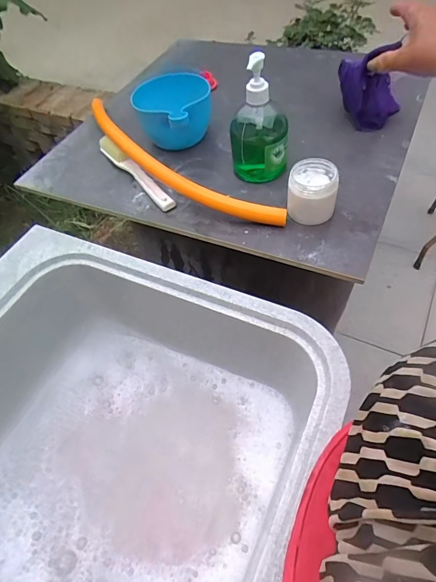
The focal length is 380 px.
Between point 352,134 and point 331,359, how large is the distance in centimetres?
42.7

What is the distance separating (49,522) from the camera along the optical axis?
1.774ft

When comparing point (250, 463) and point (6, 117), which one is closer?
point (250, 463)

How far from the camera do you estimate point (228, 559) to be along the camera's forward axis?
0.491 metres

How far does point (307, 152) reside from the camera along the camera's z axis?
2.205ft

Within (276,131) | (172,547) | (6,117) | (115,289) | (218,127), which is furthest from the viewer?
(6,117)

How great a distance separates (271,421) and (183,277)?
0.839ft

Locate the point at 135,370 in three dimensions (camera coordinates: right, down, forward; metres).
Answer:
(-0.144, 0.138, 0.673)

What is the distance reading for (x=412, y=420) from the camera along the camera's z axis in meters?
0.208

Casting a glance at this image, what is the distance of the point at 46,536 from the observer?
530 millimetres

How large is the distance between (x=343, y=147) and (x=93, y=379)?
0.584 metres

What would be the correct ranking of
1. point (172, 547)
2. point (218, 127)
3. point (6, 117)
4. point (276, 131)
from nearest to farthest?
1. point (172, 547)
2. point (276, 131)
3. point (218, 127)
4. point (6, 117)

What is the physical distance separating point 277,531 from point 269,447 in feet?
0.654

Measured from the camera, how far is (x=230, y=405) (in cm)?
61.3

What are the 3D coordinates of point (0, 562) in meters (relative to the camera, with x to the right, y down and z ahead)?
(-0.291, 0.362, 0.514)

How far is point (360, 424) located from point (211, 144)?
563 millimetres

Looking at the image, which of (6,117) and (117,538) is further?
(6,117)

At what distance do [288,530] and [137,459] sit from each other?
0.291m

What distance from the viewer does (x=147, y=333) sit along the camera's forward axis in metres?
0.683

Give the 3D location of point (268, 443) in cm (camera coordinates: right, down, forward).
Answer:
(7.5, 22.5, 56.9)

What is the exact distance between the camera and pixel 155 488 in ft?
1.820

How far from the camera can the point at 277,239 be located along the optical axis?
525 millimetres

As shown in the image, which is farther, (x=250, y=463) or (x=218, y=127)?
(x=218, y=127)
